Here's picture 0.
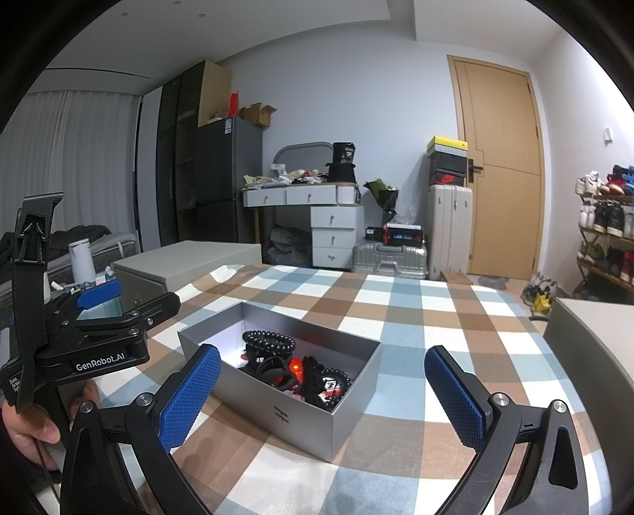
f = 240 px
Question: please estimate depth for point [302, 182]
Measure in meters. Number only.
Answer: 1.81

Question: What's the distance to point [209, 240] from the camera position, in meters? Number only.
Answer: 2.16

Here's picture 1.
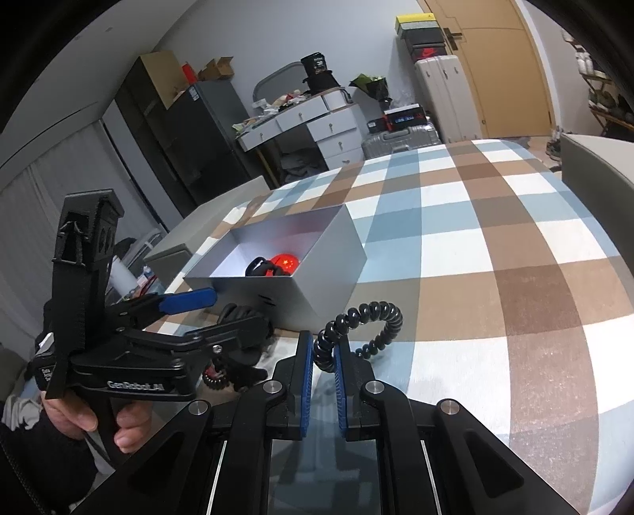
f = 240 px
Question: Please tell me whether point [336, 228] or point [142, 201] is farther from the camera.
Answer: point [142, 201]

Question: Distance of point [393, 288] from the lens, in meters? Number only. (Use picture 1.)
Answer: 0.20

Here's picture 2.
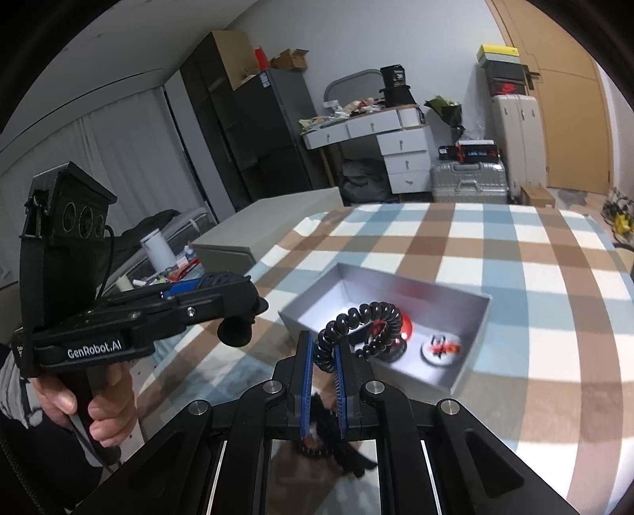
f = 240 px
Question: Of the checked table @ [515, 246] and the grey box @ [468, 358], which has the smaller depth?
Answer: grey box

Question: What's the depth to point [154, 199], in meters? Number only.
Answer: 2.49

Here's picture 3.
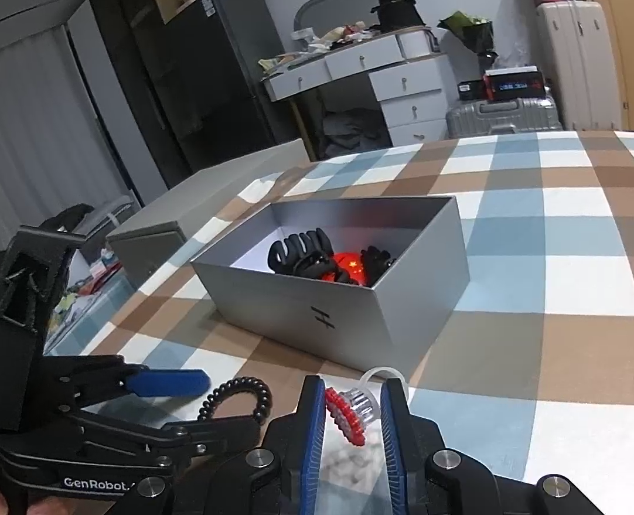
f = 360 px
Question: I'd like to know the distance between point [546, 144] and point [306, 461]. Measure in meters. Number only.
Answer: 0.50

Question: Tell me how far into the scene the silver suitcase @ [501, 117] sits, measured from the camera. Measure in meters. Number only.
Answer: 1.21

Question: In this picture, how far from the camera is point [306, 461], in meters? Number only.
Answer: 0.07

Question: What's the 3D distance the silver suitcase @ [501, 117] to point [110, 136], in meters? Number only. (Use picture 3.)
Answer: 3.10

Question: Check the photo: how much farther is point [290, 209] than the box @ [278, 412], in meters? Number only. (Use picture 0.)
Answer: 2.10

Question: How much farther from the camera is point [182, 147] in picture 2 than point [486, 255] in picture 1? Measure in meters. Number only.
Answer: 2.32

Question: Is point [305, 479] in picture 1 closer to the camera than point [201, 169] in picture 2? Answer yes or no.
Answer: yes

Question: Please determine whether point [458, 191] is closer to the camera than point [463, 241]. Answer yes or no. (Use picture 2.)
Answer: no

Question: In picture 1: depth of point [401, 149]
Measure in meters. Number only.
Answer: 1.24

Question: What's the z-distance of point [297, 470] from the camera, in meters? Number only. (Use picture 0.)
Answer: 0.14

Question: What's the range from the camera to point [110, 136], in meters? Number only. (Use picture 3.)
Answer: 2.81

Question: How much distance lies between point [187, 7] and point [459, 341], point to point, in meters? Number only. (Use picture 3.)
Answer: 2.41

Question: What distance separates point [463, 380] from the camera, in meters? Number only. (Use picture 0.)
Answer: 0.07

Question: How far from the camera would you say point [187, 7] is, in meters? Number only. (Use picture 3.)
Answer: 1.74

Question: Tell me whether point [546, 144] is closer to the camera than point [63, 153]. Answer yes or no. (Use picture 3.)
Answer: yes

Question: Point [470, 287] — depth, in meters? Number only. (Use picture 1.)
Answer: 0.16

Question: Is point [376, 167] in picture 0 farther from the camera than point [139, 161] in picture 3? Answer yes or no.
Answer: no

